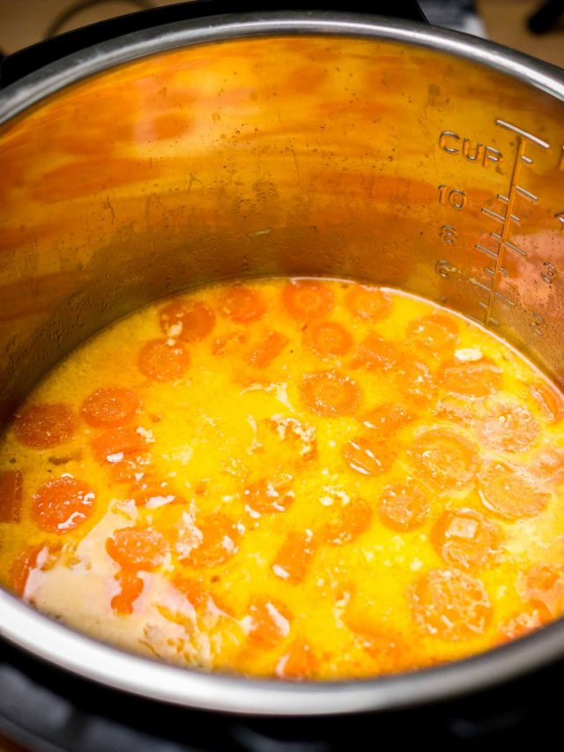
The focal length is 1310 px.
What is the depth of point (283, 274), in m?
0.52
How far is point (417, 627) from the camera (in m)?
0.41
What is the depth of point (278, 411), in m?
0.47
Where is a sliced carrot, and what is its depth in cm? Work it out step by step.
Location: (450, 605)
Edges: (410, 588), (489, 621)
Size in the image = √((489 − 410)² + (621 − 588)²) = 86 px
True size ≈ 2.7 cm
Depth = focal length × true size ÷ size in the image = 1310 × 2.7 ÷ 86 = 41.1 cm
